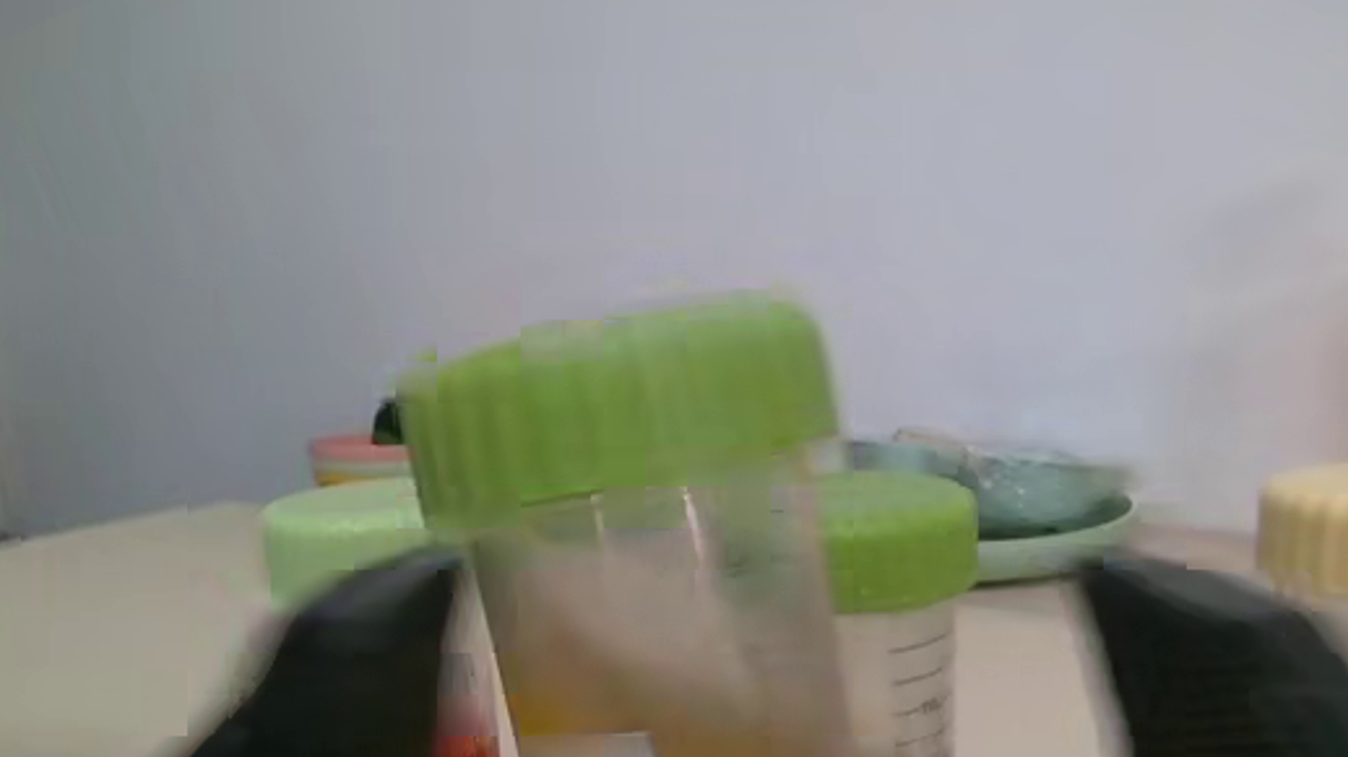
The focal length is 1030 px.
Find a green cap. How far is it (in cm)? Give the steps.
Pixel: (672, 396)
Edge pixels: (602, 321), (635, 484)
Size in pixels = √((635 - 602)² + (484 - 321)²) = 166 px
True size ≈ 1.4 cm
Depth = focal length × true size / size in pixels = 1030 × 1.4 / 166 = 8.7 cm
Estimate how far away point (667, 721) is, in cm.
8.6
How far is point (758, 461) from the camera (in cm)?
8.2
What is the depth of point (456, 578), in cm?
9.4
